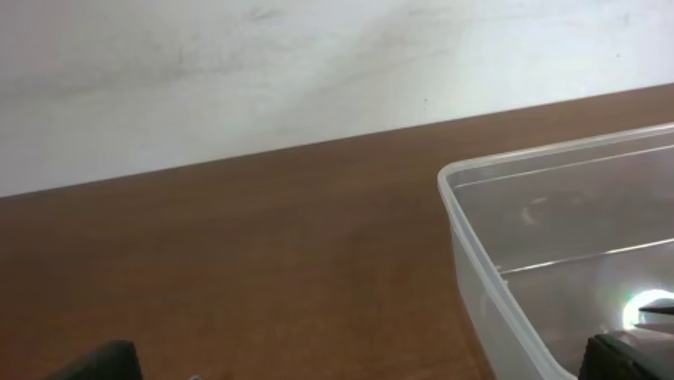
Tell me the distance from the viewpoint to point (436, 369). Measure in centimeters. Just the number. 29.0
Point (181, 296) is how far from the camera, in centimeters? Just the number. 39.9
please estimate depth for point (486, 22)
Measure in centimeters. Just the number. 57.7
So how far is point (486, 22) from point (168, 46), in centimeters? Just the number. 39.2
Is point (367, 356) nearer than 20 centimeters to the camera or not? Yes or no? no
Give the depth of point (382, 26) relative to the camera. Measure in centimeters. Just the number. 57.3
